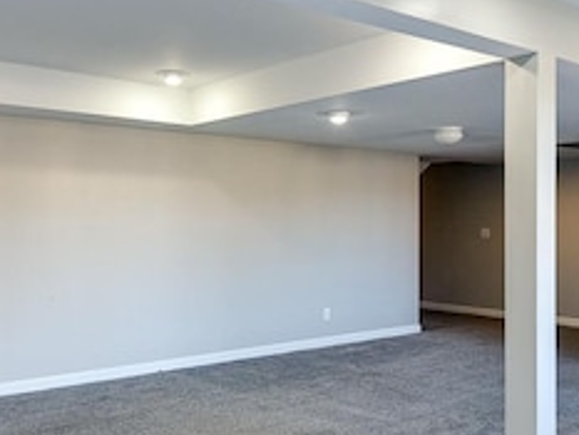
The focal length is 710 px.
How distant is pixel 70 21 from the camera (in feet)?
12.5

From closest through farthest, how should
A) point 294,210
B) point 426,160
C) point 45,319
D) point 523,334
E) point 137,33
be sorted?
point 523,334
point 137,33
point 45,319
point 294,210
point 426,160

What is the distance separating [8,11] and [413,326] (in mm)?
5940

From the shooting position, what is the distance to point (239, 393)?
536cm

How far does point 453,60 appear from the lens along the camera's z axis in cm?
368

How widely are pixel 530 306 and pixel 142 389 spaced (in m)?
3.33

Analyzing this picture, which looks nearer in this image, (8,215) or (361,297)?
(8,215)

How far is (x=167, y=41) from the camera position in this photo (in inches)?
165

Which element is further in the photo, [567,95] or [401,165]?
[401,165]

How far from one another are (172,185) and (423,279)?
574 cm

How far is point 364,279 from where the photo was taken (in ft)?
25.6

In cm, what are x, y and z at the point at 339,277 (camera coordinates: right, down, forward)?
(54, 64, 757)

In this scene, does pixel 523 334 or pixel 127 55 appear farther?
pixel 127 55

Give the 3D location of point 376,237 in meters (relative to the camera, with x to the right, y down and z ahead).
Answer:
(0.99, 0.22, 7.95)

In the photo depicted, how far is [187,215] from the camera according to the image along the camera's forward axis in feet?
21.0

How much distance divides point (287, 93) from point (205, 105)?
1057 millimetres

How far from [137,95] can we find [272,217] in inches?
79.9

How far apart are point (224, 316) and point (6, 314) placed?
6.44ft

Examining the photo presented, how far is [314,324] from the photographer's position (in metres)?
7.35

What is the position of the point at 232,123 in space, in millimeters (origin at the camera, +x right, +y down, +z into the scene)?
(-452, -757, 5692)

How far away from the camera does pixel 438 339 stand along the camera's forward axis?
7767 mm

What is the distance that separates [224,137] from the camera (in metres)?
6.60

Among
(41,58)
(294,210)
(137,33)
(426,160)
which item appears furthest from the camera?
(426,160)
